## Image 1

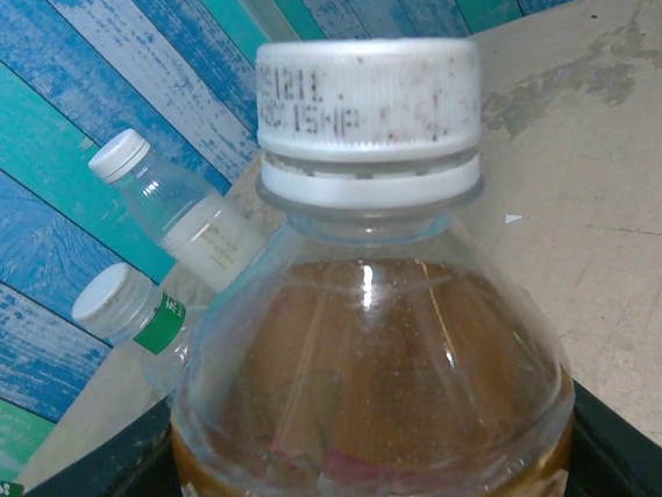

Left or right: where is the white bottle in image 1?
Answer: left
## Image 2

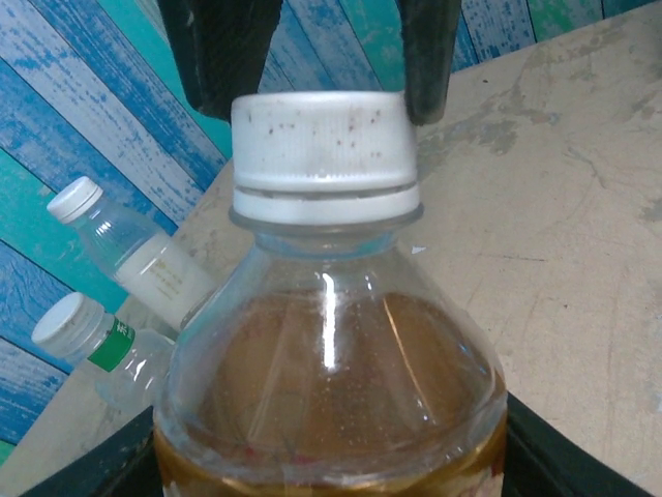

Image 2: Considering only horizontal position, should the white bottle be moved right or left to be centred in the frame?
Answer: right
